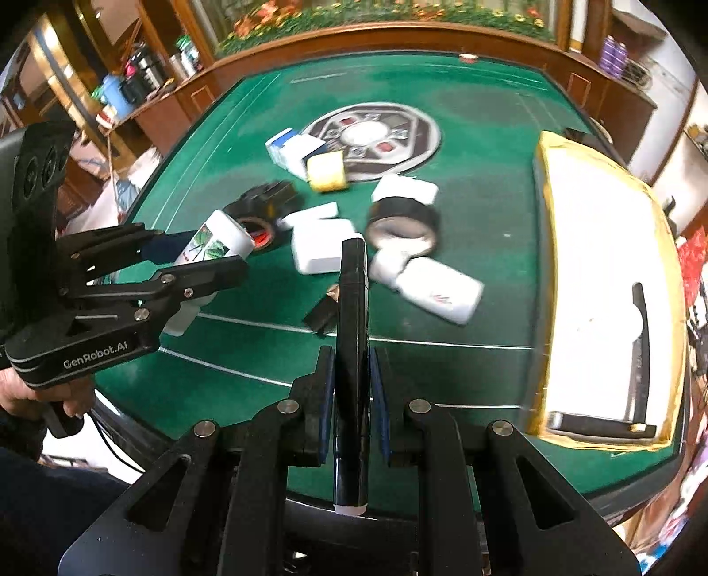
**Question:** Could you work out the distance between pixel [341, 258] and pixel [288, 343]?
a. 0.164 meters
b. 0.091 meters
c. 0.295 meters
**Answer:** b

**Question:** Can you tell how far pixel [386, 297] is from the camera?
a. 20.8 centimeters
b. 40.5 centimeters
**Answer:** a

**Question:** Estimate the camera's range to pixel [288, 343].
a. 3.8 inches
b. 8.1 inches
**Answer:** b

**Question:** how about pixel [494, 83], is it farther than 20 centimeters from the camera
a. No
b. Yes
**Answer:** b

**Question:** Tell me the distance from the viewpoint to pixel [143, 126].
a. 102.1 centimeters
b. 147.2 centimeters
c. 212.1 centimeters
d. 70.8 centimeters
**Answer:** a

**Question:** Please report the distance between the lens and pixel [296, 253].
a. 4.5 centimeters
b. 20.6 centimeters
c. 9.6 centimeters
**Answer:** b

